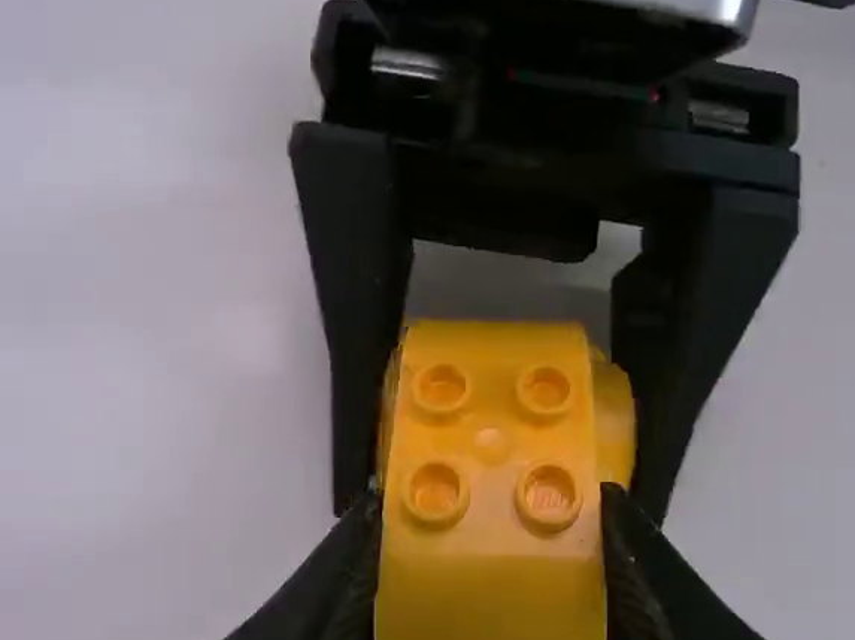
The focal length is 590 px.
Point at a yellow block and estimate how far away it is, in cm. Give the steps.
Pixel: (509, 421)
Endpoints: (386, 490), (599, 495)
Apparent size = √((599 − 386)² + (495 − 490)²) = 213 px
Physical size ≈ 3.2 cm
Depth = focal length × physical size ÷ apparent size = 590 × 3.2 ÷ 213 = 8.9 cm
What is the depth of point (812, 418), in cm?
17.0
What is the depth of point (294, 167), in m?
0.108
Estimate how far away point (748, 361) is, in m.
0.179
